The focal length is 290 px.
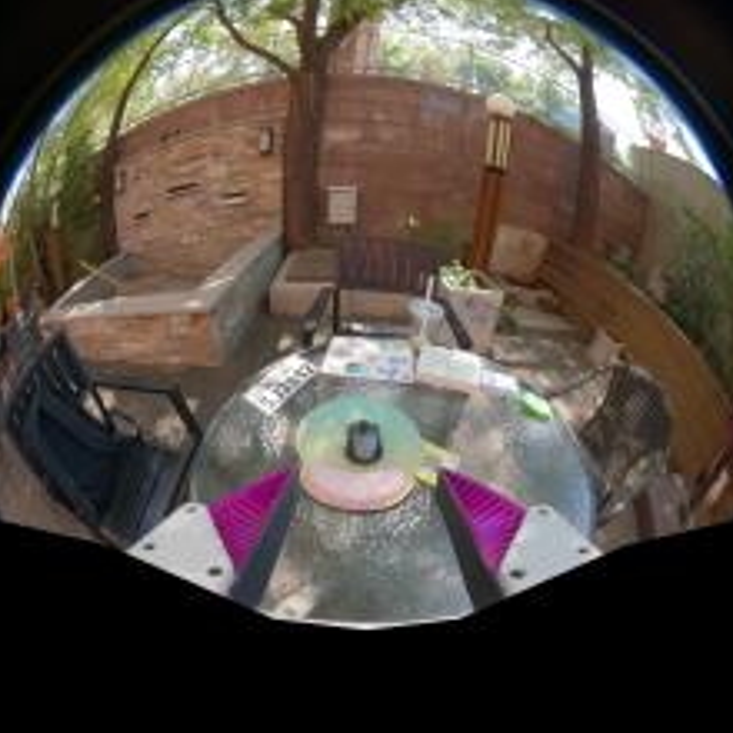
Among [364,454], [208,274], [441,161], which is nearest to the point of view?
[364,454]

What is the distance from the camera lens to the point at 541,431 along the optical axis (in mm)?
554

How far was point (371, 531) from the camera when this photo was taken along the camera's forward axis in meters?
0.39

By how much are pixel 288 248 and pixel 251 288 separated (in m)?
1.05

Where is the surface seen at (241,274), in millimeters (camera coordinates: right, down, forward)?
(-921, -675, 1939)

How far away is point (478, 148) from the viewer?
8.204 ft

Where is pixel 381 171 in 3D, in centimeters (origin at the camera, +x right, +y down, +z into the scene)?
(16.9, -220.0, 275.6)

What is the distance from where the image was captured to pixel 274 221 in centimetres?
282.4

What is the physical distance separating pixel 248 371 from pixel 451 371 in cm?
143.6

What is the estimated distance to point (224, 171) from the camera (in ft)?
7.75

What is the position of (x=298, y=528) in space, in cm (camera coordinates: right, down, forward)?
(-10.2, 24.1, 37.9)

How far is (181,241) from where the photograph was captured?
280.1 centimetres

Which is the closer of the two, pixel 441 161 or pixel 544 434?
pixel 544 434

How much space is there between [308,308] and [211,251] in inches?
69.11

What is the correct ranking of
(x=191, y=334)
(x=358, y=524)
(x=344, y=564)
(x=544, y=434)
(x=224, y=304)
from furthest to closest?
(x=224, y=304) → (x=191, y=334) → (x=544, y=434) → (x=358, y=524) → (x=344, y=564)

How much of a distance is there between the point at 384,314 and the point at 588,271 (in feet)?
7.79

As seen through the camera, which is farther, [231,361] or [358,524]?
[231,361]

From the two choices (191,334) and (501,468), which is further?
(191,334)

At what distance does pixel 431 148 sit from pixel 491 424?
3307 millimetres

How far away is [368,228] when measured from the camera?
3186 millimetres

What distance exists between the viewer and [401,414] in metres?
0.58

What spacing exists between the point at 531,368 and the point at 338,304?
63.14 inches

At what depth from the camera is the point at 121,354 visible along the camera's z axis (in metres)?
1.65
